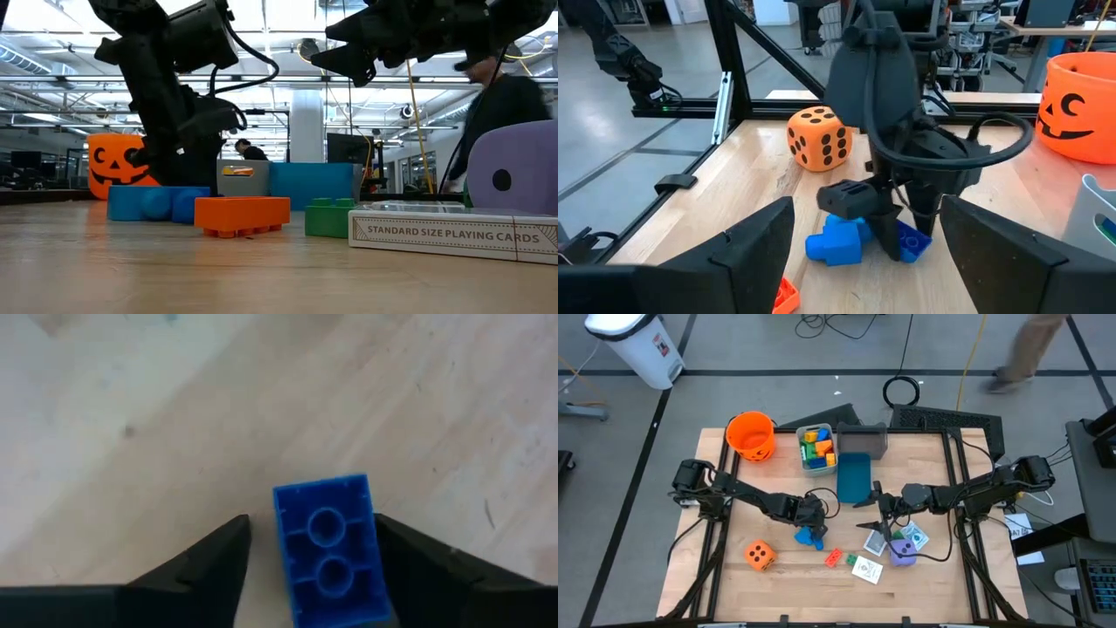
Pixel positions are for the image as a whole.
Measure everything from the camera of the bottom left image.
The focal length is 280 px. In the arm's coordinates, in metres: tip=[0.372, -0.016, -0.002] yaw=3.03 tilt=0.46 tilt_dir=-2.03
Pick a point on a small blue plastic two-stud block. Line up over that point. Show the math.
Small blue plastic two-stud block: pixel (329, 549)
Going straight down, the gripper lands at: (307, 523)
Error right in the image ~ 0.004 m
Error up in the image ~ -0.008 m
Image right, in the arm's axes = (cos(yaw), sin(yaw)) = (cos(3.03), sin(3.03)) = (-0.994, 0.111)
Image up, in the arm's axes = (-sin(yaw), cos(yaw)) = (-0.111, -0.994)
Move = error right * image right + error up * image up = 0.004 * (-0.994, 0.111) + (-0.008) * (-0.111, -0.994) = (-0.003, 0.008) m
Target = tip + move = (0.372, -0.016) + (-0.003, 0.008) = (0.369, -0.008) m
Length of the move = sqrt((-0.003)**2 + 0.008**2) = 0.009 m
Lined up before the move (within 0.02 m)? 0.009 < 0.02, so yes
